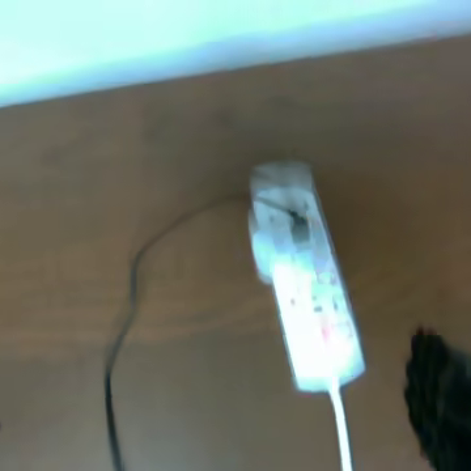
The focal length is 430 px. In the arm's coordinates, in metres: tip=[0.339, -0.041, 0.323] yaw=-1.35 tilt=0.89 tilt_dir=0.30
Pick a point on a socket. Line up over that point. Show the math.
Socket: at (312, 295)
Going straight down, the gripper lands at: (216, 428)
Gap right in the picture ≈ 0.095 m
Gap up in the picture ≈ 0.117 m
Picture right, in the arm's axes = (cos(yaw), sin(yaw)) = (cos(-1.35), sin(-1.35)) = (0.219, -0.976)
Picture up, in the arm's axes = (-sin(yaw), cos(yaw)) = (0.976, 0.219)
Move = gap right × picture right + gap up × picture up = 0.095 × (0.219, -0.976) + 0.117 × (0.976, 0.219) = (0.135, -0.067) m
Target = tip + move = (0.339, -0.041) + (0.135, -0.067) = (0.474, -0.108) m
Distance to move = √(0.135² + (-0.067)²) = 0.151 m
Already lined up (within 0.02 m)? 0.151 ≥ 0.02, so no
